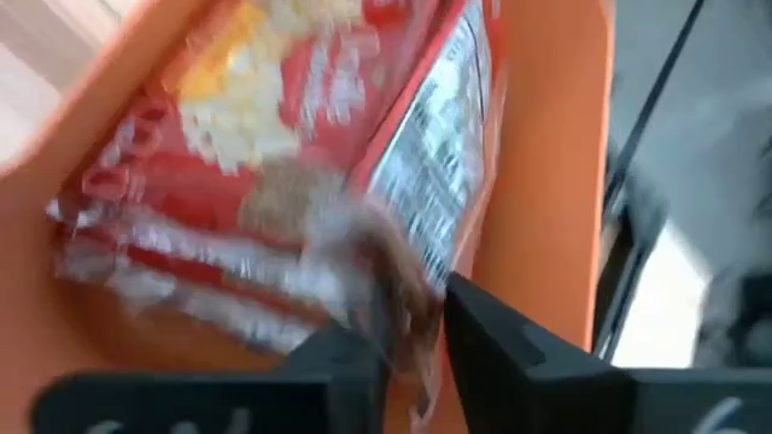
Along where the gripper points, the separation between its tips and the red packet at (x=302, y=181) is 4.0 centimetres.
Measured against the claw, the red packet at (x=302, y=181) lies left.
